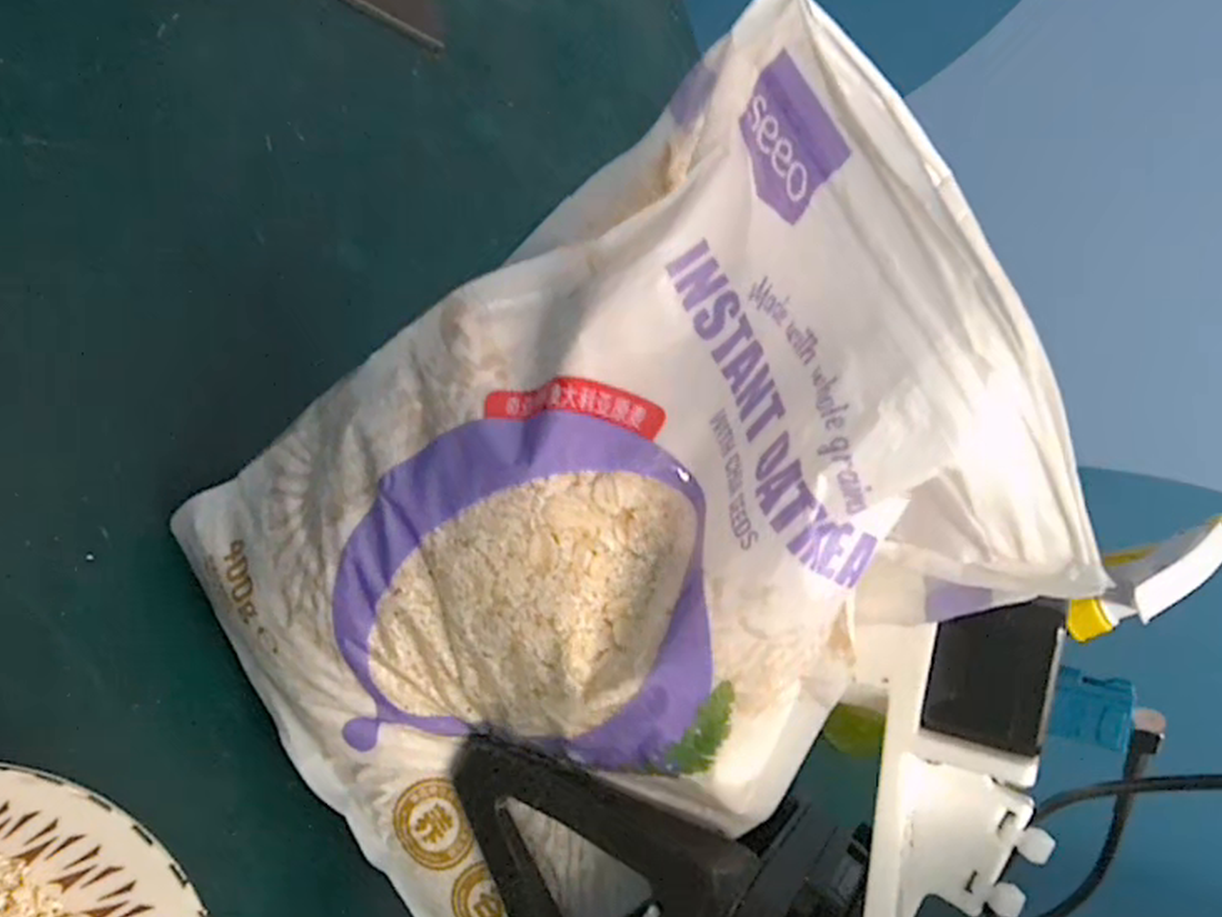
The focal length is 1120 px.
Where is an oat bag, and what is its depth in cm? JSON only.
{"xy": [717, 430], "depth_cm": 23.2}
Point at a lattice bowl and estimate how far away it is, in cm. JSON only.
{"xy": [27, 814], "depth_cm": 21.2}
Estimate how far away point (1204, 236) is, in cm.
58.2
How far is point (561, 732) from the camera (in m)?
0.257
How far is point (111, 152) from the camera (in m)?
0.321
